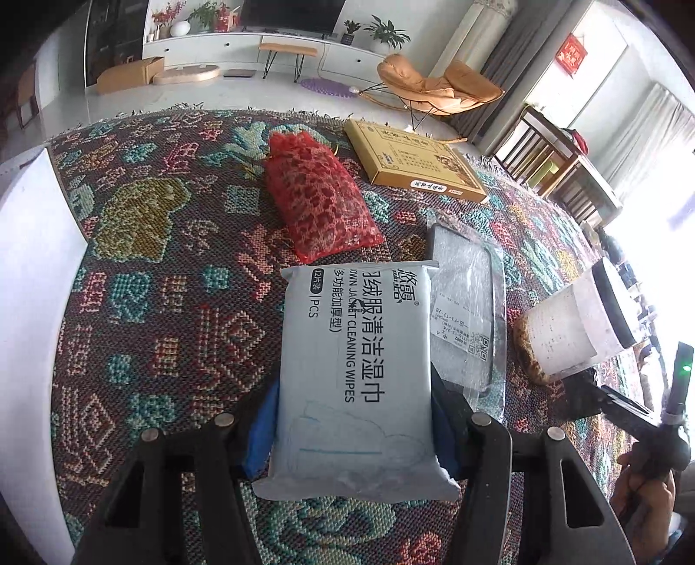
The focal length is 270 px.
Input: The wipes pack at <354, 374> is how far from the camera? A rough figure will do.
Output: 95 mm
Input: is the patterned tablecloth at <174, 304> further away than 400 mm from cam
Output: No
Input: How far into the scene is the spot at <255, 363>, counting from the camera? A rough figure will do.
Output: 152 mm
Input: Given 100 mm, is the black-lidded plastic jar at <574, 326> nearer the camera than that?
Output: No
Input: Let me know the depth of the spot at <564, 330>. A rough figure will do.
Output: 178 mm
